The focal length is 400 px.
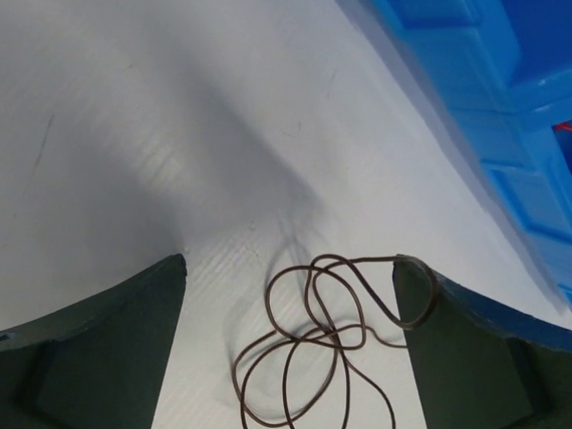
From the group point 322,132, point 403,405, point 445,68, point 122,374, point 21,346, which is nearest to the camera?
point 21,346

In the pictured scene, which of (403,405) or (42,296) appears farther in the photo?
(403,405)

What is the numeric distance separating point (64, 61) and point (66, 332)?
0.274 ft

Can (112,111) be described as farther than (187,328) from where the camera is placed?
No

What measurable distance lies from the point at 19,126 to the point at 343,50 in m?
0.122

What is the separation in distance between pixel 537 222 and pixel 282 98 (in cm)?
16.2

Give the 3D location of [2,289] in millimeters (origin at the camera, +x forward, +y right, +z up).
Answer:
(126, -91, -24)

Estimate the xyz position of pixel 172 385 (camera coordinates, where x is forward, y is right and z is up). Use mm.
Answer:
(167, -48, -73)

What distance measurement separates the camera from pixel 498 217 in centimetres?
25.8

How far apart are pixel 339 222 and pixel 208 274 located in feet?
0.221

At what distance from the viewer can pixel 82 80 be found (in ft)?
0.400

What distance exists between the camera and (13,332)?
0.256 ft

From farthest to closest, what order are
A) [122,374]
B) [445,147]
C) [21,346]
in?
[445,147] > [122,374] > [21,346]

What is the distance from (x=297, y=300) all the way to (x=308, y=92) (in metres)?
0.095

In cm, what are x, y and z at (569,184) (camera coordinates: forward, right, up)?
(18.0, 13.3, 1.4)

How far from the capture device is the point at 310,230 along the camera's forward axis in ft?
0.597

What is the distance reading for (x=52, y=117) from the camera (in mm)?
121

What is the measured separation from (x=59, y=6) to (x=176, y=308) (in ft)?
0.324

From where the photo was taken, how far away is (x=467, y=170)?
0.746ft

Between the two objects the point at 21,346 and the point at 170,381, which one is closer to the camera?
the point at 21,346

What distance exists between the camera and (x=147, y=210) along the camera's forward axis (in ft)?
0.467

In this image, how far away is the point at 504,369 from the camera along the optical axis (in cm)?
7.0

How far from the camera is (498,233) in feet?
0.866
